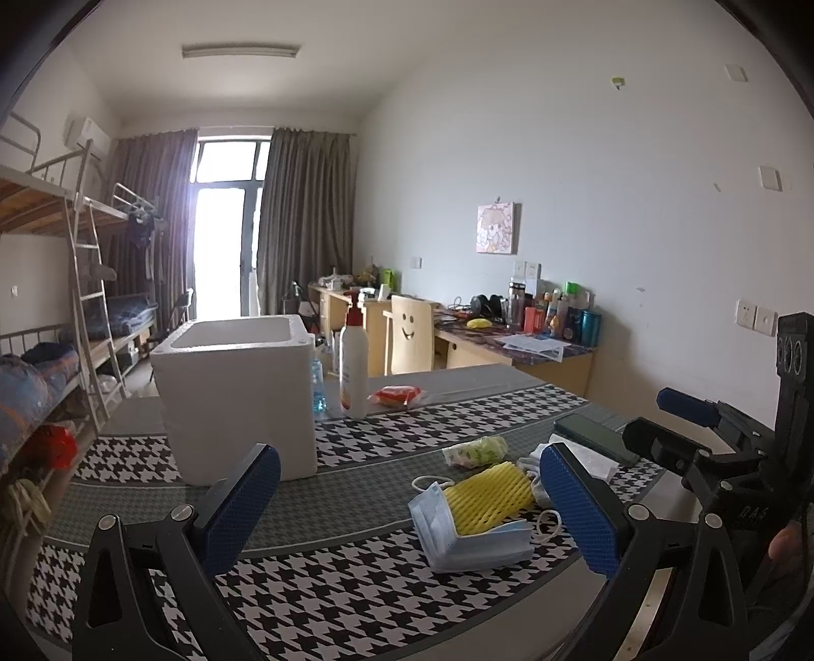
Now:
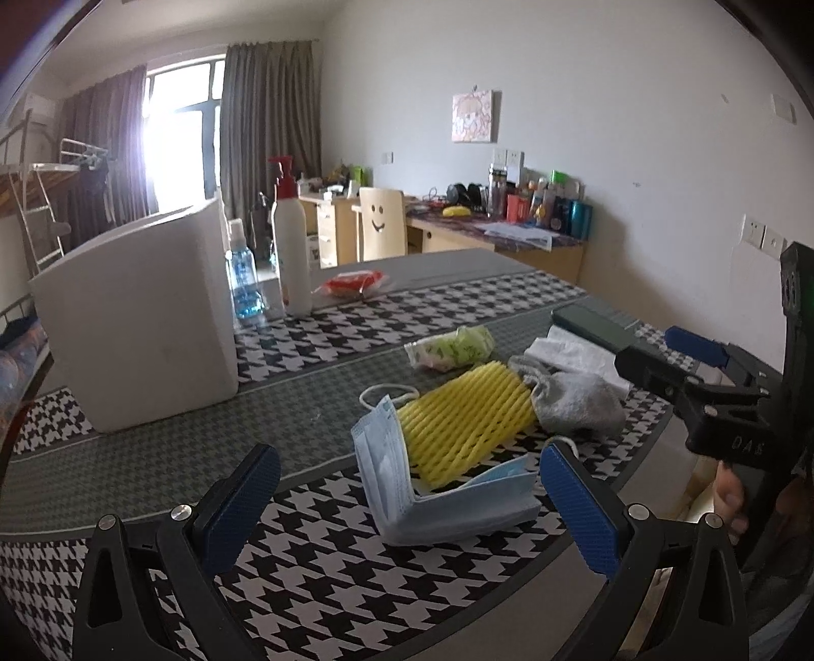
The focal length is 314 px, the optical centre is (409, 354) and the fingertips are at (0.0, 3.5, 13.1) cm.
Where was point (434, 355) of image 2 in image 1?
[463, 457]
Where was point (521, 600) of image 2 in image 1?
[521, 607]
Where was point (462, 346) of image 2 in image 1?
[484, 450]
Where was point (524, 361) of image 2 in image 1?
[529, 461]
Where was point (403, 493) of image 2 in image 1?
[450, 535]
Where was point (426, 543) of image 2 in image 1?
[460, 571]
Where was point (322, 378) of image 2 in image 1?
[381, 468]
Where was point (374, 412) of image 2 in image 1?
[426, 492]
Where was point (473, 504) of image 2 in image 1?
[492, 545]
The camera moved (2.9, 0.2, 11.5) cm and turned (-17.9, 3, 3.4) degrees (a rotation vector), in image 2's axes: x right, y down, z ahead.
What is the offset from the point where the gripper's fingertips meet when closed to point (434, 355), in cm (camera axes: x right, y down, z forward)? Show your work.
Same point in image 1: (463, 457)
Lens distortion: too large to triangulate
Depth by eye ≈ 28.1 cm
Right of the camera = (x - centre x) × depth / focal length = (434 - 409) × 28.1 / 314 = 2.2 cm
Down from the camera = (y - centre y) × depth / focal length = (355 - 354) × 28.1 / 314 = 0.1 cm
Offset = (right, down, depth) - fingertips = (2.2, 0.1, 28.1) - (0.0, 3.5, 13.1) = (2.2, -3.4, 15.0) cm
Would the fingertips close on that exact spot? no
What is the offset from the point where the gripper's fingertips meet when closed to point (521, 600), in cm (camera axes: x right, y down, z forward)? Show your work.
Same point in image 1: (521, 607)
Lens distortion: too large to triangulate
Depth by eye ≈ 11.9 cm
Right of the camera ≈ 5.9 cm
Down from the camera ≈ 13.0 cm
Offset = (right, down, depth) - fingertips = (5.9, 13.0, 11.9) - (0.0, 3.5, 13.1) = (5.9, 9.5, -1.2) cm
Would the fingertips close on that exact spot? no
